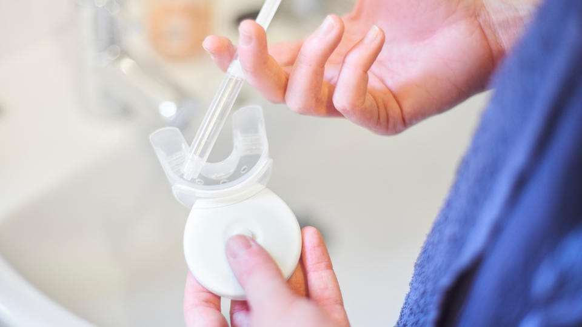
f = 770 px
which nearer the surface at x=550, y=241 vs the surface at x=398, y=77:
The surface at x=550, y=241
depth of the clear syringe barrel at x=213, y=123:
39.2 cm
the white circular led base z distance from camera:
38.7 cm
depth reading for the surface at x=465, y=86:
42.3 cm
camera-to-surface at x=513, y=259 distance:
26.6 cm
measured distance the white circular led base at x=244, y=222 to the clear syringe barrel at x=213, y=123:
5.3 cm
